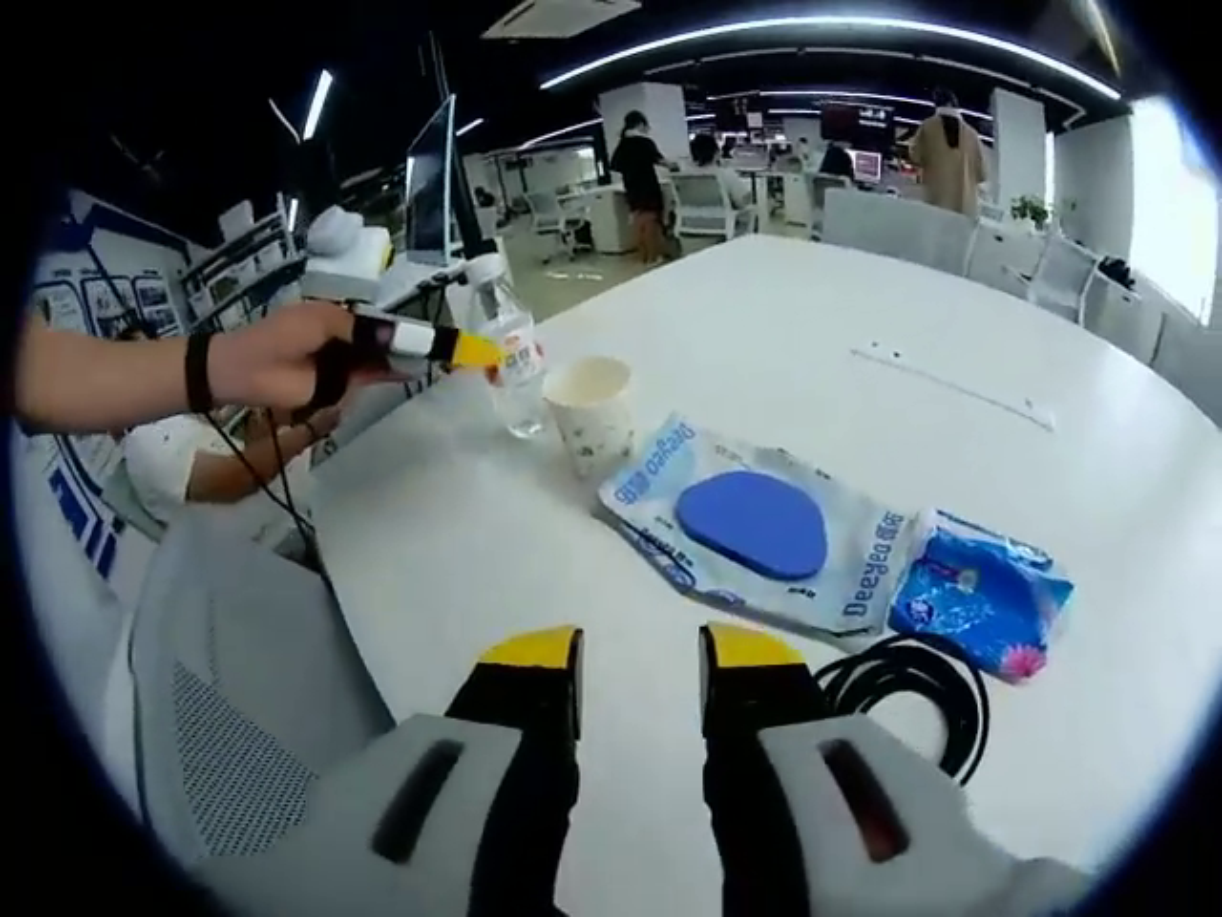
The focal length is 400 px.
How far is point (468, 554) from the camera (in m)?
0.283
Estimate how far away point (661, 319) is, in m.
0.562
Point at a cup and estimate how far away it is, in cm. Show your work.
Location: (587, 390)
Edges: (559, 429), (627, 404)
Apparent size = √((627 − 559)² + (429 − 404)²) = 72 px
Actual size ≈ 5.3 cm
Depth = focal length × actual size ÷ apparent size = 400 × 5.3 ÷ 72 = 29.4 cm
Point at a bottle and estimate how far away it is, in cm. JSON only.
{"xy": [506, 323], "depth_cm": 31.5}
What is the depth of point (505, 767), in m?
0.048
